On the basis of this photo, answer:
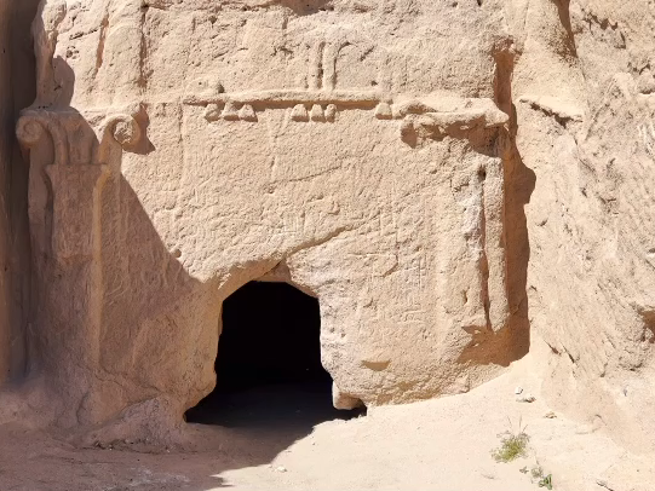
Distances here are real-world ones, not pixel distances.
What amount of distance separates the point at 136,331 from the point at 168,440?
2.11ft

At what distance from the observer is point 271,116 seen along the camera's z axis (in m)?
6.53

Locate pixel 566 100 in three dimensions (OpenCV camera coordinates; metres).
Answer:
(1.30, -0.79, 6.34)

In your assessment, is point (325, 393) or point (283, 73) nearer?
point (283, 73)

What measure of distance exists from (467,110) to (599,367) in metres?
1.60

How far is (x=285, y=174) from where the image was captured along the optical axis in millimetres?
6535

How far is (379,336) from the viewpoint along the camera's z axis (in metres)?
6.51

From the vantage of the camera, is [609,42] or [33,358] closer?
[609,42]

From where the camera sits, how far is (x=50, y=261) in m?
6.62

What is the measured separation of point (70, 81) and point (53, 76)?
0.12 m

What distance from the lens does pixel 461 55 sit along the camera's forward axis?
21.5 ft

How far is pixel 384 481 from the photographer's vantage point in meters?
5.91

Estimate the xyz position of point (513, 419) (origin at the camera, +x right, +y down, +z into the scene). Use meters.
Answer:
(1.01, 0.94, 6.32)

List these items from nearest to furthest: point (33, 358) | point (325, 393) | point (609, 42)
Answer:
point (609, 42)
point (33, 358)
point (325, 393)

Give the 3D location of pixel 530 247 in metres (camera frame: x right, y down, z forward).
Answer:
(1.16, 0.01, 6.62)

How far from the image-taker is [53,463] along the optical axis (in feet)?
19.9

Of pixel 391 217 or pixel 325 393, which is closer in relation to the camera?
pixel 391 217

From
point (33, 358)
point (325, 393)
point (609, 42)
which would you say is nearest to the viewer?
point (609, 42)

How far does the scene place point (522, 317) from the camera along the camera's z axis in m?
6.70

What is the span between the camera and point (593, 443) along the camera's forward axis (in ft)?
18.9

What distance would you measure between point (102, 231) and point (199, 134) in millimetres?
775

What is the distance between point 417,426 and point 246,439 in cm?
100

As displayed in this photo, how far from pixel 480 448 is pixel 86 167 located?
2652 mm
